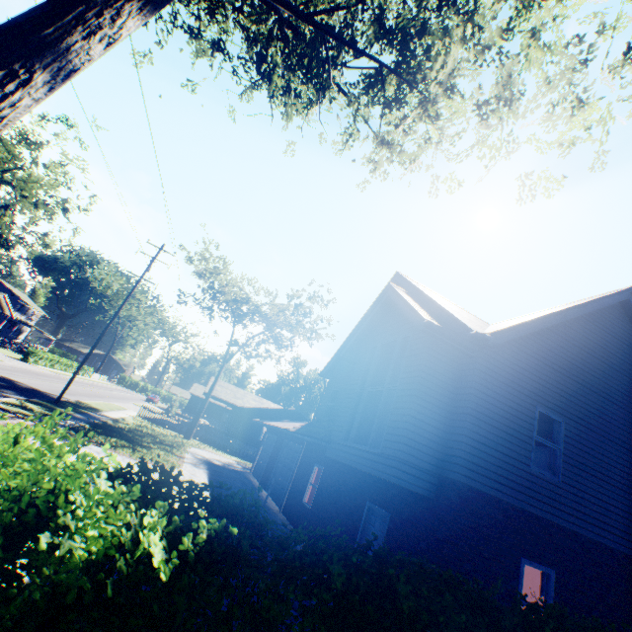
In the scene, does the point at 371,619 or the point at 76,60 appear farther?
the point at 76,60

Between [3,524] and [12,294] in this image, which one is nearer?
[3,524]

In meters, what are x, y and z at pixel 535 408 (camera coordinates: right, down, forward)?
(5.76, 2.42, 8.29)

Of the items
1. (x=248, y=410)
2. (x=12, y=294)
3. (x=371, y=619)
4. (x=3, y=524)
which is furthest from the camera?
(x=12, y=294)

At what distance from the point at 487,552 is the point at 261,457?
18496 mm

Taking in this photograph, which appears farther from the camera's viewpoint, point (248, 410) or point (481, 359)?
point (248, 410)

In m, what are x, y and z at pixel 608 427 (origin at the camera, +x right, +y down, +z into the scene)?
(8.41, 3.19, 9.08)

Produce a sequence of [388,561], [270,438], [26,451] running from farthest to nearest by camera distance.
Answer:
[270,438]
[388,561]
[26,451]

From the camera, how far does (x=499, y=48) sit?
5.66m

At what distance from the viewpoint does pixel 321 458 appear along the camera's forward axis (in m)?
13.6

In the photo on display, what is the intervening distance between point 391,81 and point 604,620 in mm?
15248

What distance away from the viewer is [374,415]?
1152 cm

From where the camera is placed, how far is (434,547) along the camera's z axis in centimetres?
667

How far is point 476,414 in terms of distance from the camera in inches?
299

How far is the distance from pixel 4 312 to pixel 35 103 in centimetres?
6048

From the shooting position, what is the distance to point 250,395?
133ft

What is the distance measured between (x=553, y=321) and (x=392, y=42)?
949 cm

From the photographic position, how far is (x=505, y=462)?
7.53m

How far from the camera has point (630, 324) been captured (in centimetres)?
1074

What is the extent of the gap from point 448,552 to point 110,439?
49.4 ft

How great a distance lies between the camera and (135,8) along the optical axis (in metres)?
3.29

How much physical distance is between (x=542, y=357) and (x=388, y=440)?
5.05 m

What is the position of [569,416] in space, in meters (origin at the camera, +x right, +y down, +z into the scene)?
(6.93, 2.74, 8.65)
